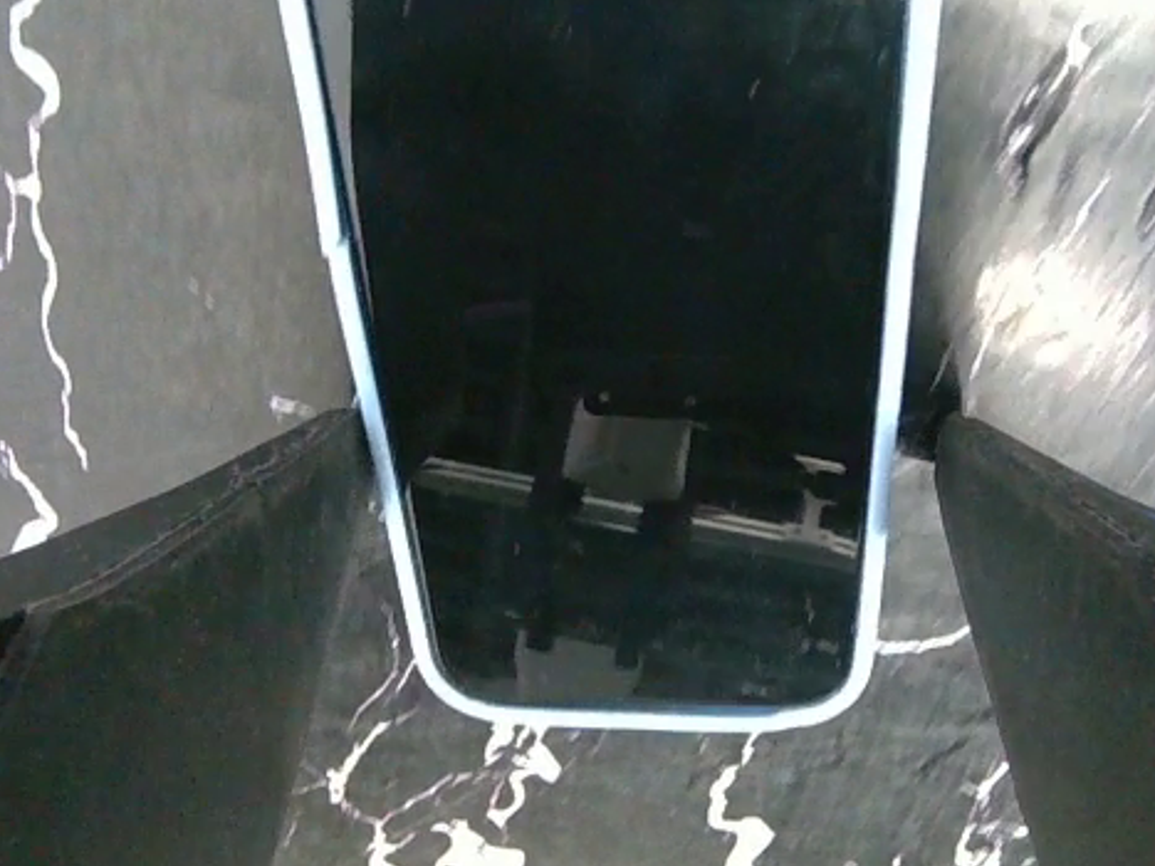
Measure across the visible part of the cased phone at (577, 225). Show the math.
Actual span ≈ 8.1 cm
Opposite edges: (317, 225), (918, 225)
Apparent span = 918 − 317 = 601 px
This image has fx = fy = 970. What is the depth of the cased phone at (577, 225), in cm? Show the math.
Distance from the camera = focal length × actual span ÷ apparent span = 970 × 8.1 ÷ 601 = 13.1 cm
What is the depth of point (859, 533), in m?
0.151
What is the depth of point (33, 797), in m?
0.071
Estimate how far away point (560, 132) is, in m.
0.125
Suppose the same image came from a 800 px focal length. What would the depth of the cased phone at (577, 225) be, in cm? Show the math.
Distance from the camera = focal length × actual span ÷ apparent span = 800 × 8.1 ÷ 601 = 10.8 cm
